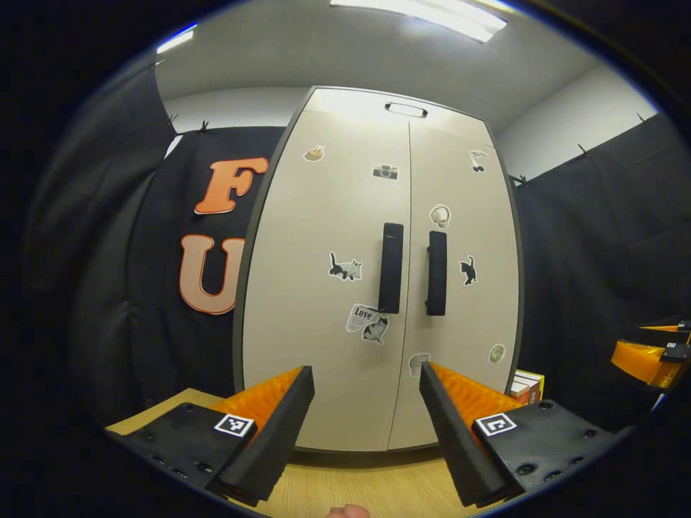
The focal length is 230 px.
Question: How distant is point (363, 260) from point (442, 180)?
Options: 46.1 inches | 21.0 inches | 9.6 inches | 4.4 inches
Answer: 9.6 inches

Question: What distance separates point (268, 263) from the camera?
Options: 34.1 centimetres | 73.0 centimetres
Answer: 34.1 centimetres

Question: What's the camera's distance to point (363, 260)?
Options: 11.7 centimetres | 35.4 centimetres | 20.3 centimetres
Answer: 35.4 centimetres

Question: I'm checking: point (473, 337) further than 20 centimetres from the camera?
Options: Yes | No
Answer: Yes

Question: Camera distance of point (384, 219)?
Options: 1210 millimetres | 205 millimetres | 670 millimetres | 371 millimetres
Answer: 371 millimetres

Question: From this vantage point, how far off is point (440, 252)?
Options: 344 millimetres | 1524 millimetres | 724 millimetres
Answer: 344 millimetres

